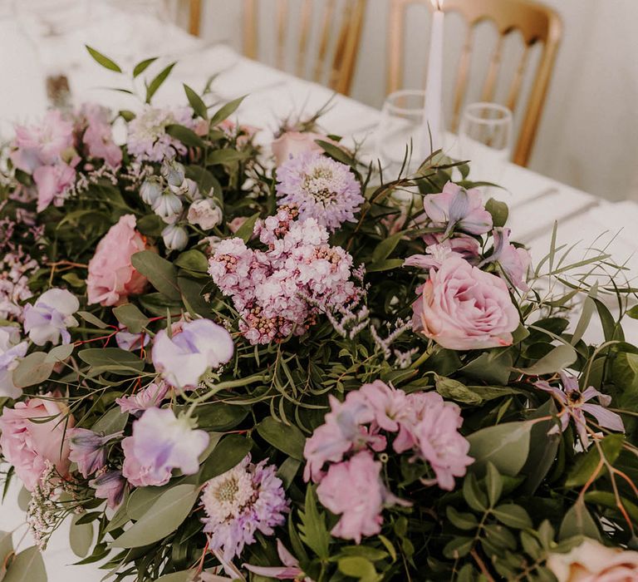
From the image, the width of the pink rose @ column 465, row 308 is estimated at 6.6 centimeters.
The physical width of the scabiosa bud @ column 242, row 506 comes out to 5.2 centimeters.
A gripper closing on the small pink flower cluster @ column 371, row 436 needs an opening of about 9.3 centimeters.
